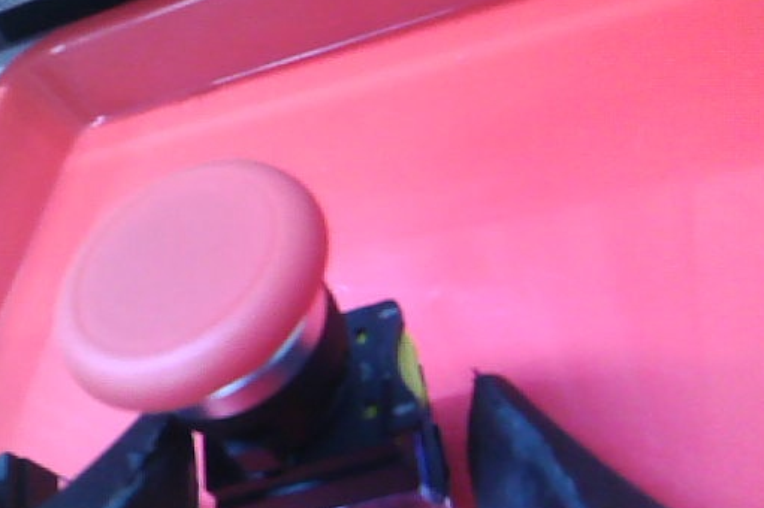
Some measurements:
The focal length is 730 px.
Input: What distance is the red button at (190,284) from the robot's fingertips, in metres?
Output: 0.042
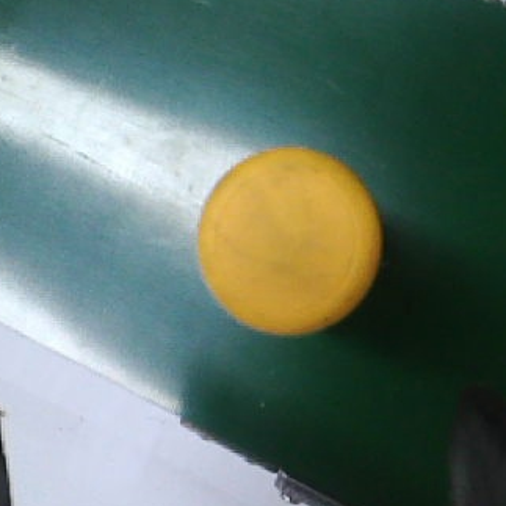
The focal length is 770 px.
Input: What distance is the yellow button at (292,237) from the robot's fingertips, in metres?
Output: 0.047
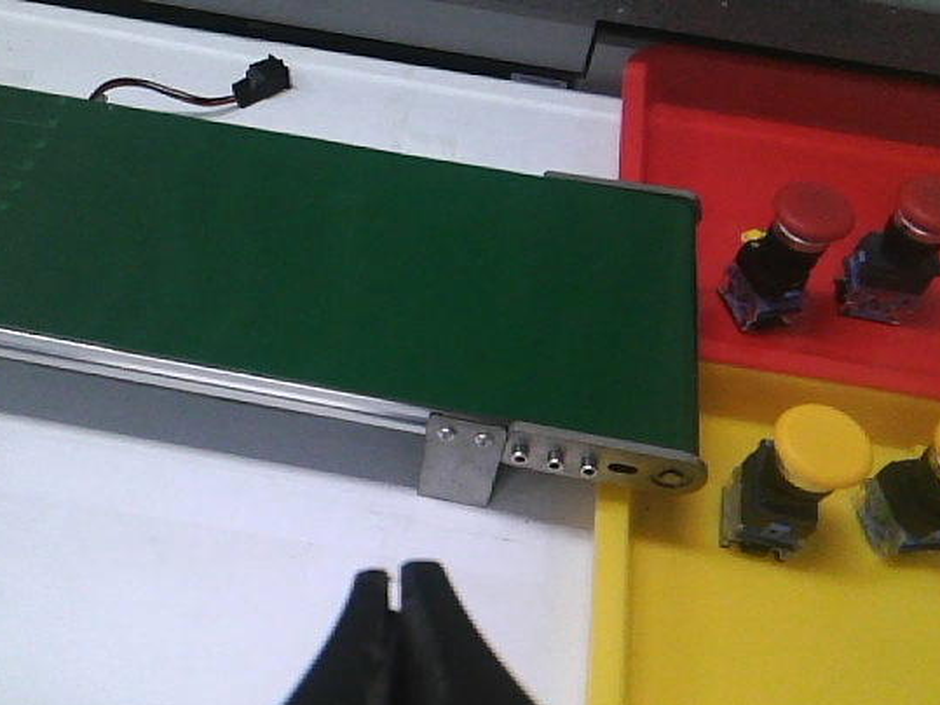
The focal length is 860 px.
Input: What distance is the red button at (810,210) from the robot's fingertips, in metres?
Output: 0.373
